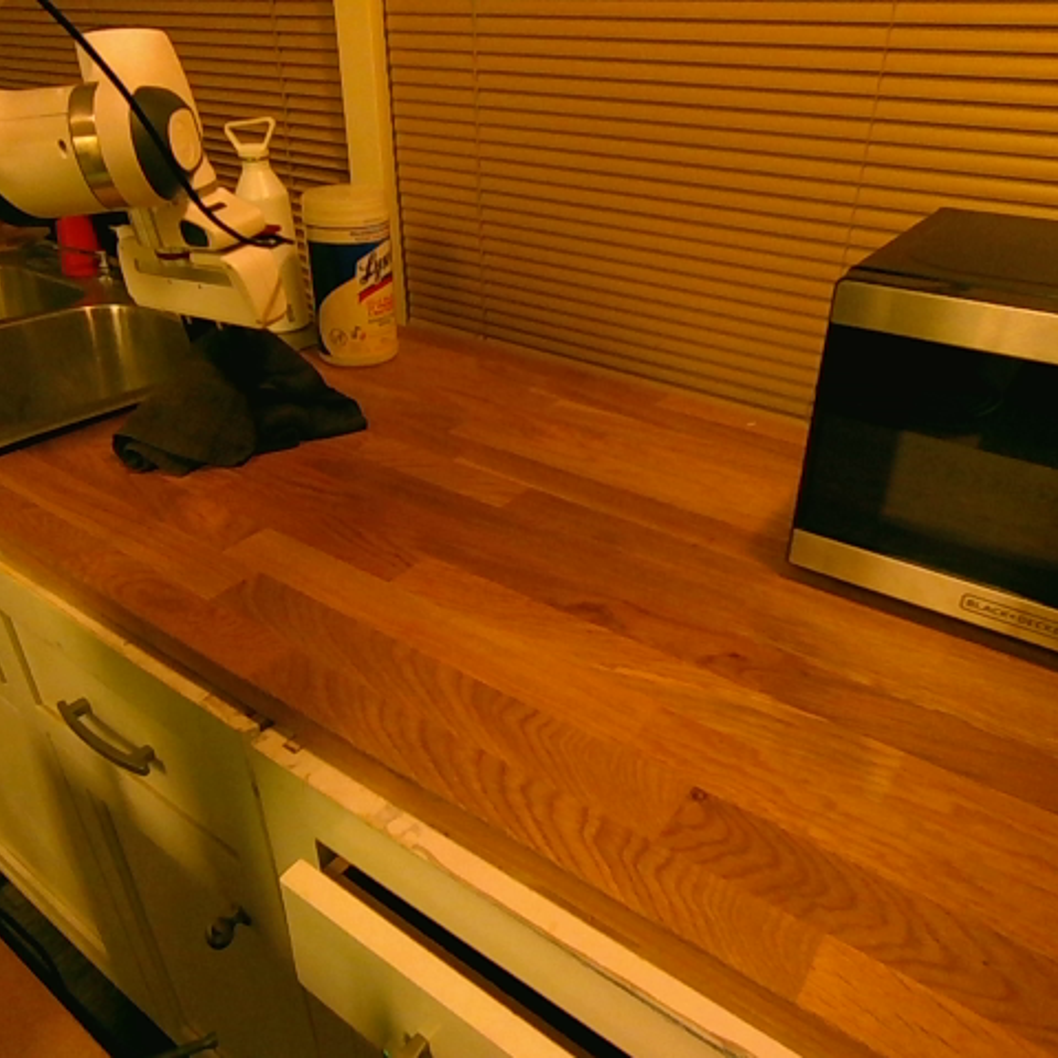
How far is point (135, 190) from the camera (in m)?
0.691
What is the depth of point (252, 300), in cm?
80.3
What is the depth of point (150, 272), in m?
0.870
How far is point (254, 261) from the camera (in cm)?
79.7
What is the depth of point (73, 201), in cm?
69.5
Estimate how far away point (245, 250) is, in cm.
79.5
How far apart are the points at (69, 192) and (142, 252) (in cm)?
17.5
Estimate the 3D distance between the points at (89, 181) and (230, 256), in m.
0.130
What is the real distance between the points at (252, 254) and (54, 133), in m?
0.180
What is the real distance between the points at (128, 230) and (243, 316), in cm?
17.1
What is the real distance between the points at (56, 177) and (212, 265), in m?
0.155
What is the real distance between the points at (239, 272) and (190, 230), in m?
0.053
